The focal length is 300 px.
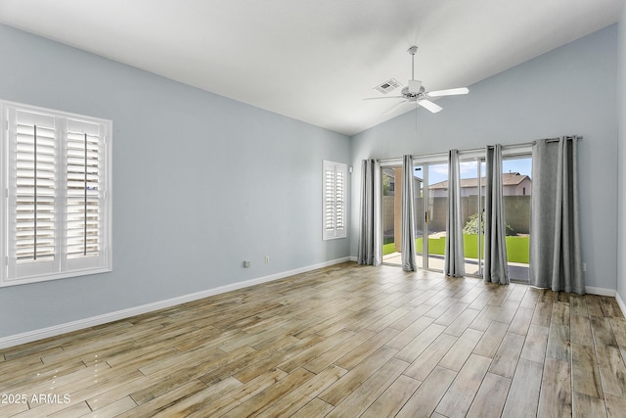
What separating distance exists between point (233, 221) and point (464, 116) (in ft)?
15.1

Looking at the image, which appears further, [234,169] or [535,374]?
[234,169]

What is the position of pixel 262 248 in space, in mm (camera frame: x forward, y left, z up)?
(5211, 870, -676)

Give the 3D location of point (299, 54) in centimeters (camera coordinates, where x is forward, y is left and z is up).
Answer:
(373, 16, 191)

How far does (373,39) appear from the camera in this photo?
11.9 feet

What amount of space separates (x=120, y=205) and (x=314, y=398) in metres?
3.00

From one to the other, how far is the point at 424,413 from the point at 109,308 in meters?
3.40

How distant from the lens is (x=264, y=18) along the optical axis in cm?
301

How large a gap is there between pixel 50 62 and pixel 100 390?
3.14 meters

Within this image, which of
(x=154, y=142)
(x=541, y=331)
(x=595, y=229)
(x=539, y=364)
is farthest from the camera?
(x=595, y=229)

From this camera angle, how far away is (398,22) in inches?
134

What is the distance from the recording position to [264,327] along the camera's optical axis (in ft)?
10.9

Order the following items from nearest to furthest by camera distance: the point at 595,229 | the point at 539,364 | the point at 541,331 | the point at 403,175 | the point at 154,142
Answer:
the point at 539,364
the point at 541,331
the point at 154,142
the point at 595,229
the point at 403,175

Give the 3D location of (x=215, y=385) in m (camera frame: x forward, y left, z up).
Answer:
(2.25, 0.73, -1.31)

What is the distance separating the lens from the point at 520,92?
5.08 metres

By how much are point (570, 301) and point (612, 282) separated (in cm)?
83

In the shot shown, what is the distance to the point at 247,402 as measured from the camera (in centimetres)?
204

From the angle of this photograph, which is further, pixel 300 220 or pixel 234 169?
pixel 300 220

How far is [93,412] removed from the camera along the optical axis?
195cm

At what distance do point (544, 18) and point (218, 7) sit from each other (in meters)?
4.01

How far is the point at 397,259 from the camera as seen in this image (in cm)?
691

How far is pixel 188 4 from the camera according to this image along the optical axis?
2.70 m
